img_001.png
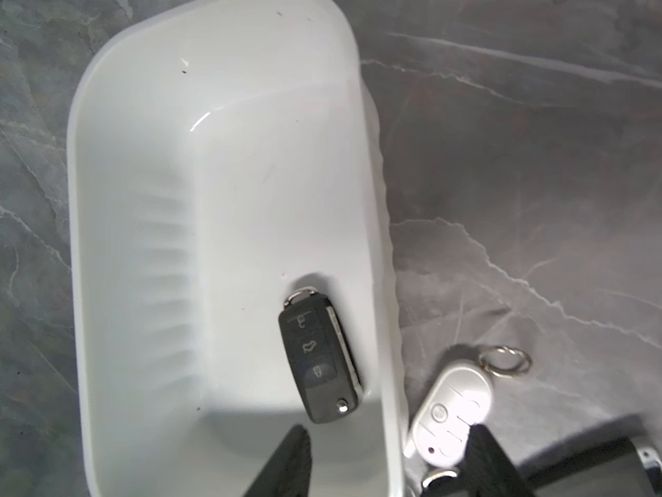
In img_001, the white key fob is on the right.
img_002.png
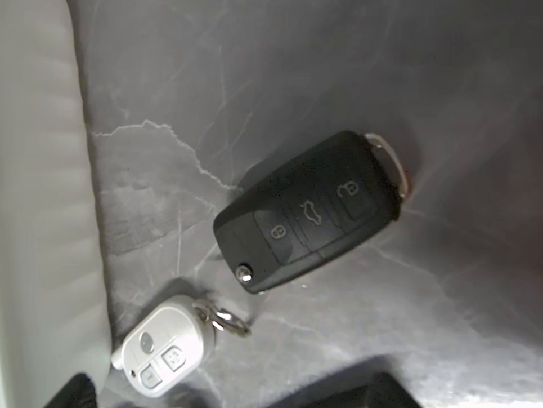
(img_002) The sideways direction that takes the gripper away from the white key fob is right.
